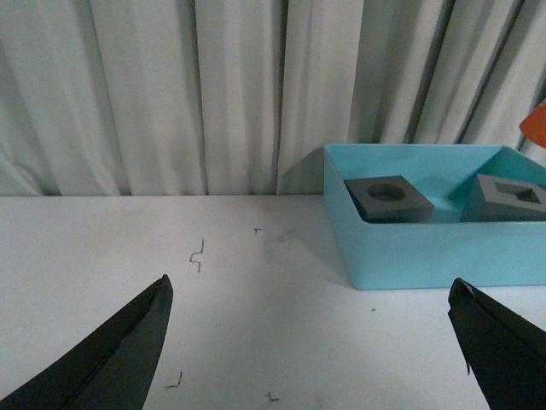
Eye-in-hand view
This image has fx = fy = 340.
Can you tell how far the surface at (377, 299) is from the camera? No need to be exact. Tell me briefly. The surface at (377, 299) lies at roughly 41 centimetres from the camera.
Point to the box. (410, 253)
